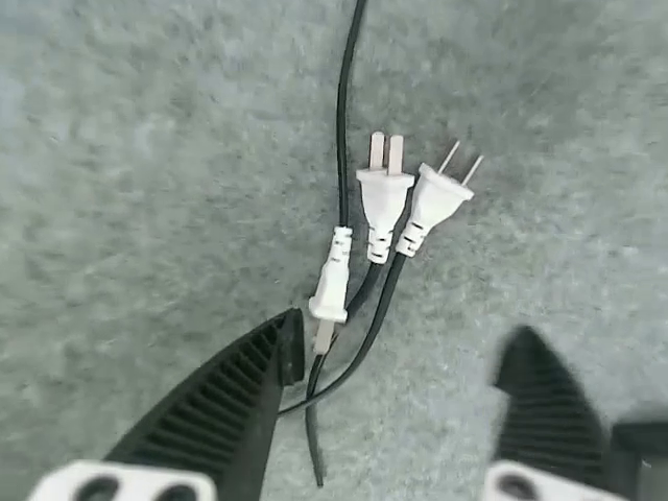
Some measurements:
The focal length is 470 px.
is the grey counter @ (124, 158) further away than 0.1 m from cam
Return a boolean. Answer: True
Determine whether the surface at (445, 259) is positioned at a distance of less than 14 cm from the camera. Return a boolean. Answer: False
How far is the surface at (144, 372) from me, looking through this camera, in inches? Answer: It's about 8.0 in away.
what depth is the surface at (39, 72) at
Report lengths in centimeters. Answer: It's about 16.4 cm away.
